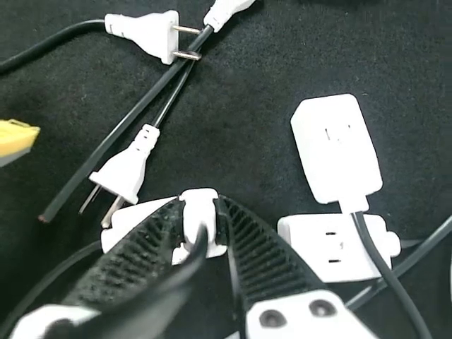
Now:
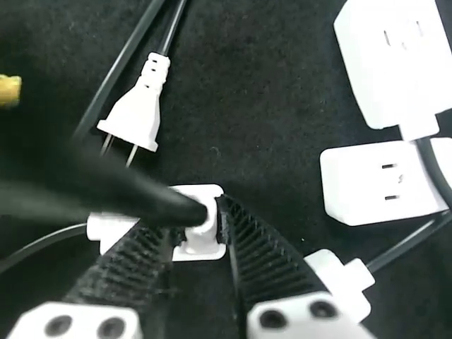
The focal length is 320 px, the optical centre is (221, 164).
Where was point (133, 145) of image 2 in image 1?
[116, 195]
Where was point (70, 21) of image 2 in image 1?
[83, 93]
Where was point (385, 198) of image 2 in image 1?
[329, 261]
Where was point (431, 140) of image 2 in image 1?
[364, 215]
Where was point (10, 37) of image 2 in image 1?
[28, 99]
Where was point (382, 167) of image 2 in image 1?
[326, 233]
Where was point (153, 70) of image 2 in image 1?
[145, 137]
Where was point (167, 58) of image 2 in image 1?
[158, 130]
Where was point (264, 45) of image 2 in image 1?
[237, 130]
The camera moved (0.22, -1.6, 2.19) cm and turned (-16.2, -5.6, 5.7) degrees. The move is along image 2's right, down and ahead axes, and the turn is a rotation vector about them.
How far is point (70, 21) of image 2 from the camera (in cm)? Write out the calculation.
Match in image 1: (83, 93)
Lens distortion: small
Corrected for the turn = (83, 93) rotated by (16.2, 5.6, -5.7) degrees = (95, 8)
Disparity in x = 95 - 70 = 25 px
Pixels from centre = 95 - 221 = -126 px
Depth = (focal length * move right - pixels from centre * move ahead) / disparity = (320 * 0.22 - (-126) * 2.19) / 25 = (70.4 - (-275.94)) / 25 = 346.34 / 25 = 13.9 cm
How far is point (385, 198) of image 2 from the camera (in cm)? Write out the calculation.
Match in image 1: (329, 261)
Lens distortion: small
Corrected for the turn = (329, 261) rotated by (16.2, 5.6, -5.7) degrees = (365, 157)
Disparity in y = 157 - 198 = -41 px
Pixels from centre = 157 - 164 = -7 px
Depth = (focal length * move down - pixels from centre * move ahead) / disparity = (320 * (-1.6) - (-7) * 2.19) / (-41) = (-512 - (-15.33)) / (-41) = -496.67 / (-41) = 12.1 cm
